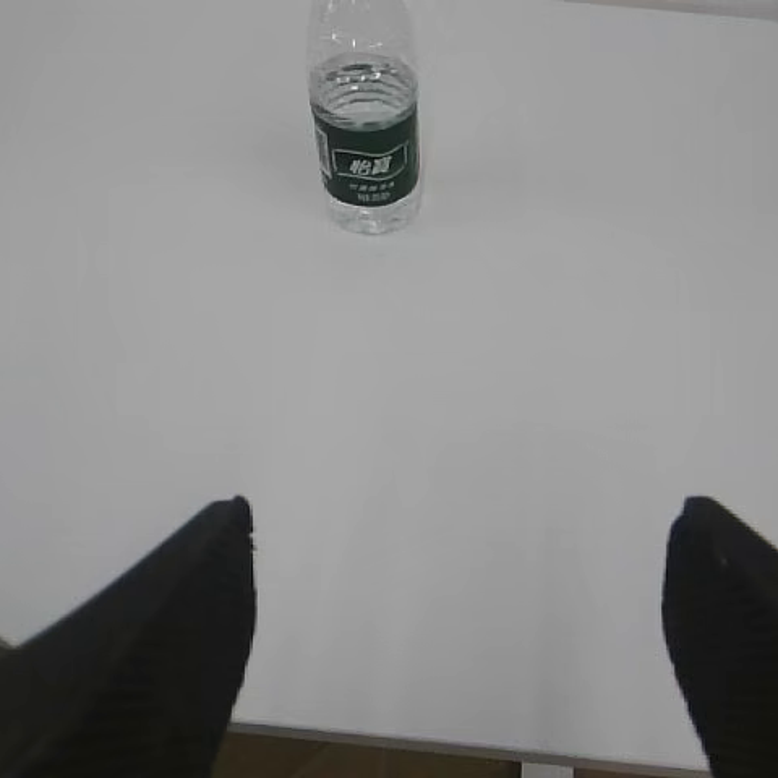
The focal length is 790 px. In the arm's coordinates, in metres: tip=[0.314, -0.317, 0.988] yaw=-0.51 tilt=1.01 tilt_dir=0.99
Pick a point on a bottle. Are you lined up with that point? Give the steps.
Bottle: pixel (367, 128)
Spot straight below the gripper: (382, 749)
Error right in the image ≈ -0.022 m
Error up in the image ≈ 0.289 m
Image right, in the arm's axes = (cos(yaw), sin(yaw)) = (cos(-0.51), sin(-0.51)) = (0.873, -0.488)
Image up, in the arm's axes = (-sin(yaw), cos(yaw)) = (0.488, 0.873)
Move = error right × image right + error up × image up = -0.022 × (0.873, -0.488) + 0.289 × (0.488, 0.873) = (0.122, 0.263) m
New position = tip + move = (0.314, -0.317) + (0.122, 0.263) = (0.436, -0.054) m
Distance to move = √(0.122² + 0.263²) = 0.290 m
Lined up (within 0.02 m)? 0.290 ≥ 0.02, so no
